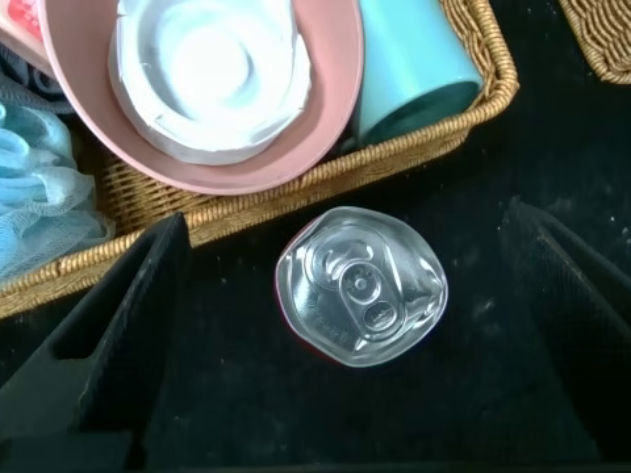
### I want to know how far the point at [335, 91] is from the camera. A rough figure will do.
24 cm

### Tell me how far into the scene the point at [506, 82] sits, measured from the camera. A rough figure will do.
24 cm

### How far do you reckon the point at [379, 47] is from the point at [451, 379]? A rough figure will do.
21 cm

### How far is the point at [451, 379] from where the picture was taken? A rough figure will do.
28 cm

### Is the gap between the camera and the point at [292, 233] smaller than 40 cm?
Yes

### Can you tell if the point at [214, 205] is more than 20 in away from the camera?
No

